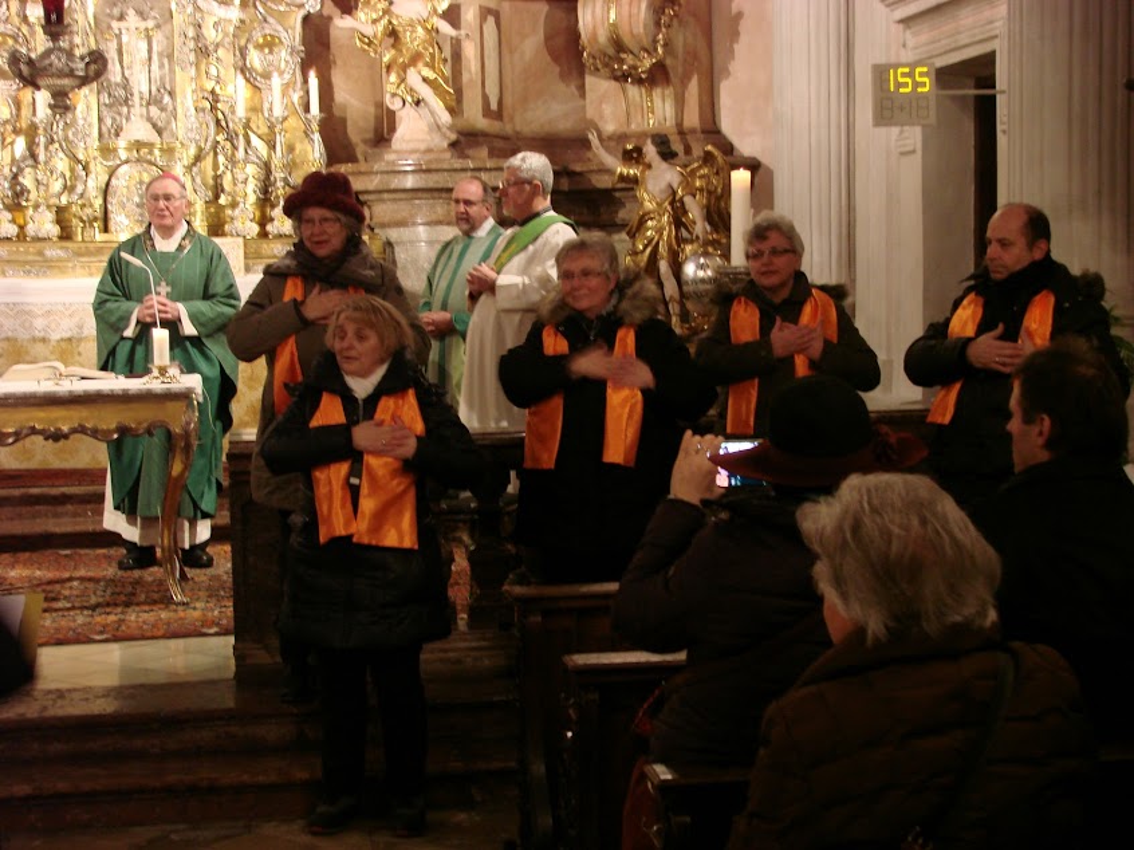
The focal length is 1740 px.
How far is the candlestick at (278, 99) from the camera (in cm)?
989.1
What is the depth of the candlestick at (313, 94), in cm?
984.4
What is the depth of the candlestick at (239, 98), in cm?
993.0
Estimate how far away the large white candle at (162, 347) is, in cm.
690.2
